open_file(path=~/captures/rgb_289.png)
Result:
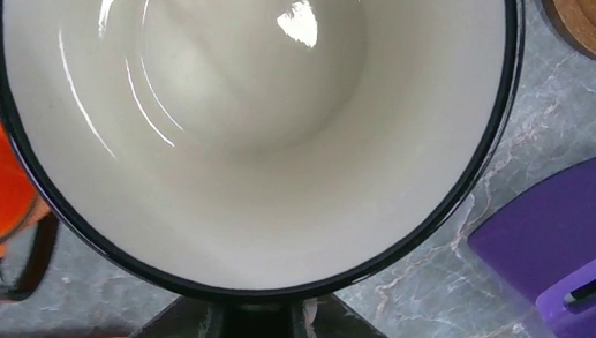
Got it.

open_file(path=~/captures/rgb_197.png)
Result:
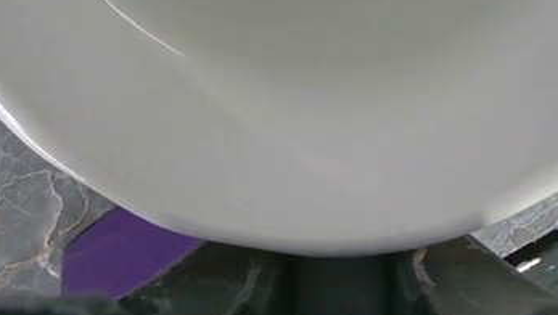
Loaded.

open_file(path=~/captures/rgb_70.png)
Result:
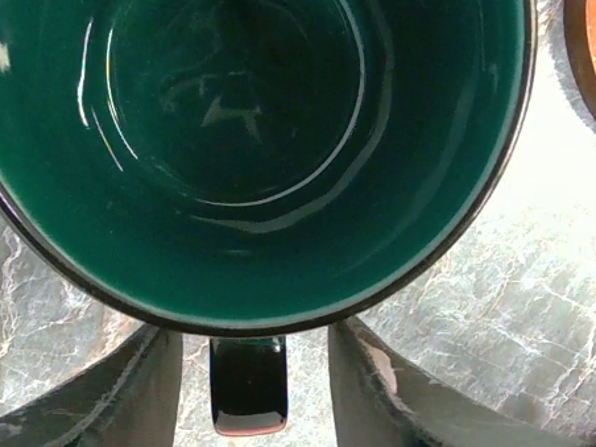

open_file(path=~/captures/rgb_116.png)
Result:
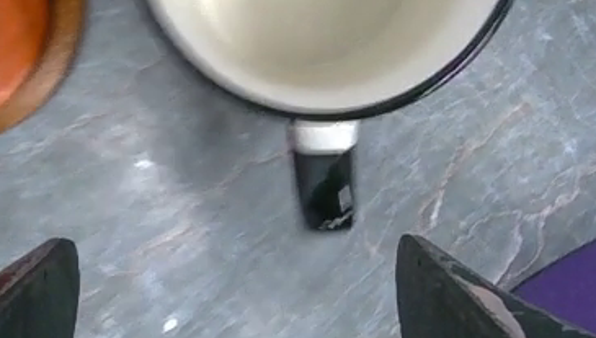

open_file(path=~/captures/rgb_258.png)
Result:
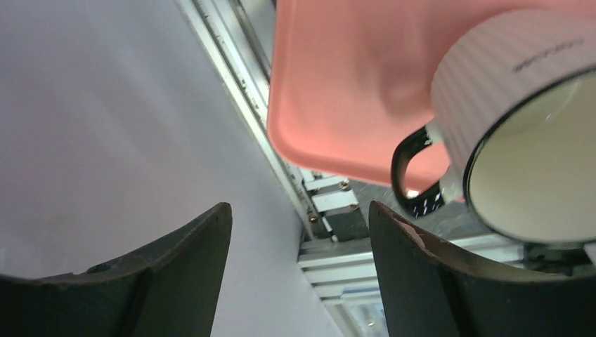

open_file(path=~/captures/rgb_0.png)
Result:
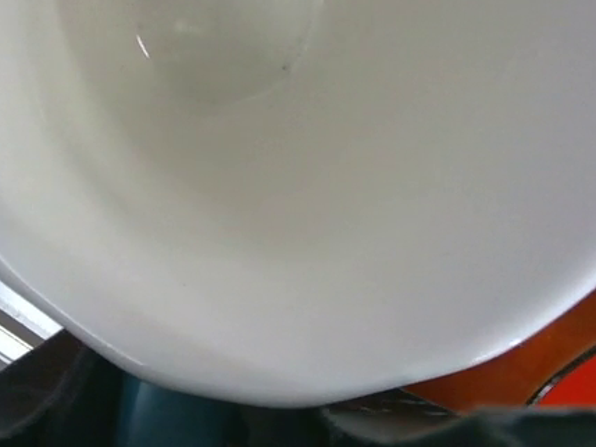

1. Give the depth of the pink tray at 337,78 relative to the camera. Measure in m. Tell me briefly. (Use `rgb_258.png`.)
0.206 m from the camera.
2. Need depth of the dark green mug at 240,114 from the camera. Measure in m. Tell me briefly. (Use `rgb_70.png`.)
Around 0.154 m.
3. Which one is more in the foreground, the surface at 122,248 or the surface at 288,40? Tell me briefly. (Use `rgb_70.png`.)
The closer one is the surface at 122,248.
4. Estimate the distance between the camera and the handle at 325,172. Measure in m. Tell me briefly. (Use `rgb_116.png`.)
0.173 m or so.
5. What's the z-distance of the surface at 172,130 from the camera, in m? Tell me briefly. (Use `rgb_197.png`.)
0.106 m or so.
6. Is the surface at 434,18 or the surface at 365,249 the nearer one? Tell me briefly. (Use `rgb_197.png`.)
The surface at 365,249 is nearer.
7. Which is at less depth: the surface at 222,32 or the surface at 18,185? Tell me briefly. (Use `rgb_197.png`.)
The nearer one is the surface at 222,32.
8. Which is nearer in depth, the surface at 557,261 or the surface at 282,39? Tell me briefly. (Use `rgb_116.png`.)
The surface at 282,39 is the nearer one.
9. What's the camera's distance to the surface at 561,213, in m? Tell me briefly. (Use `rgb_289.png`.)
It's roughly 0.244 m from the lens.
